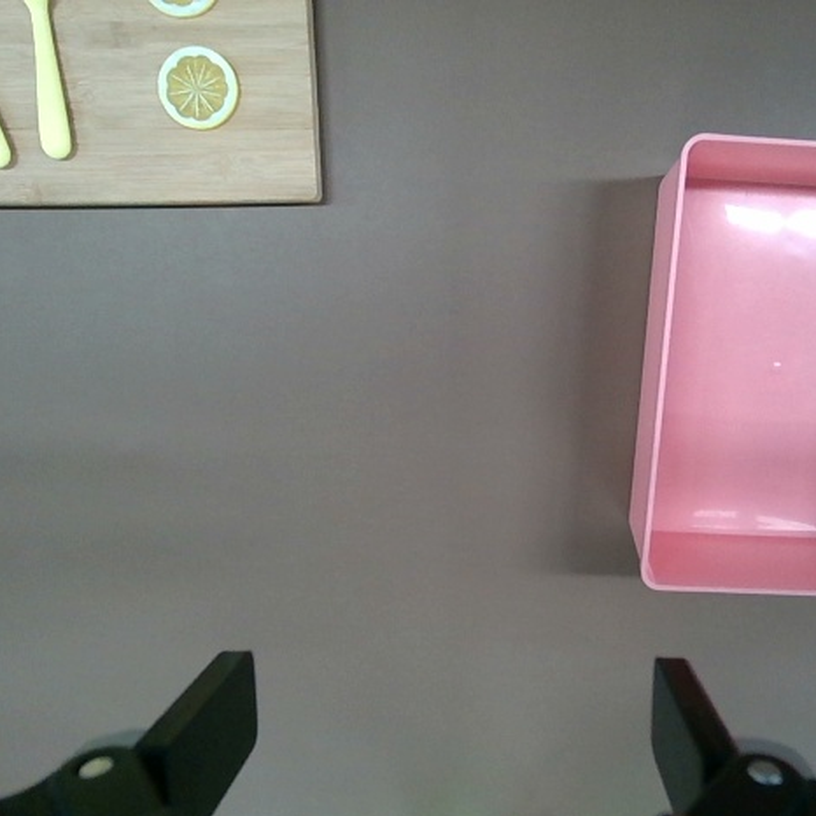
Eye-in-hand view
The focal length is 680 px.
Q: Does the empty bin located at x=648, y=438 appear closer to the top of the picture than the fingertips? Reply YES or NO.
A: YES.
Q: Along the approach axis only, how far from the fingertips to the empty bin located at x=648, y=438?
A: Around 36.3 cm forward.
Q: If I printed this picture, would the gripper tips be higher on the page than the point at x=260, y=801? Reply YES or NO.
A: YES.
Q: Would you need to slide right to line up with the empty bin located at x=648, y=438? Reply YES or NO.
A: YES
